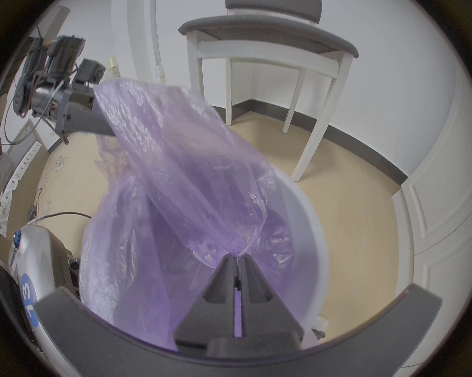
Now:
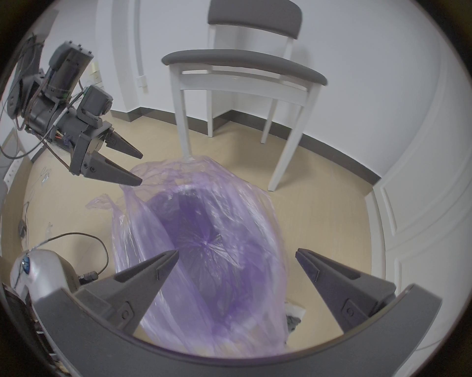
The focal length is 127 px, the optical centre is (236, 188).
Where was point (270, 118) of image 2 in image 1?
[292, 107]
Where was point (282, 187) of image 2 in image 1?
[307, 178]
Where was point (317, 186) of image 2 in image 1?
[344, 180]
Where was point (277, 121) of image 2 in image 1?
[300, 111]
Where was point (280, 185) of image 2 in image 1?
[304, 175]
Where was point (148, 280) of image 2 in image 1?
on the gripper
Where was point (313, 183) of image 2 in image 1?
[341, 177]
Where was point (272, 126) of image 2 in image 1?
[295, 115]
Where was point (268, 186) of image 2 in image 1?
[292, 176]
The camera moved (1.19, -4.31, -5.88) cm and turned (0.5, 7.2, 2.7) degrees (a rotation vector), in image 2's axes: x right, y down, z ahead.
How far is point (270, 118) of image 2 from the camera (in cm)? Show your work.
Match in image 1: (292, 107)
Lens distortion: too large to triangulate
Depth by eye: about 63.2 cm
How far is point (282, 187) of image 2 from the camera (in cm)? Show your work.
Match in image 1: (307, 178)
Lens distortion: too large to triangulate
Depth by eye: about 55.3 cm
